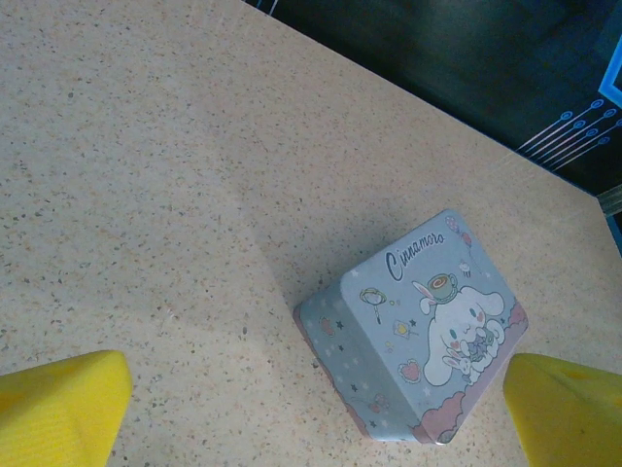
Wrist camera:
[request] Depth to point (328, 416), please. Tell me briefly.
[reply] From the lens, point (328, 416) is about 29 cm away.
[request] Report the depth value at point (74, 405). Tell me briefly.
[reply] Relative to the camera, point (74, 405) sits at a depth of 7 cm.
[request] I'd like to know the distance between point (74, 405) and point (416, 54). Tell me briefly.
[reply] The Euclidean distance from point (74, 405) to point (416, 54) measures 60 cm.
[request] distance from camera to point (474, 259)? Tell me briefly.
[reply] Point (474, 259) has a depth from the camera of 34 cm.
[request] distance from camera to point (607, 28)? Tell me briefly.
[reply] Measured from the camera, point (607, 28) is 51 cm away.
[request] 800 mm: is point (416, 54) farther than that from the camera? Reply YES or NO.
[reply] NO
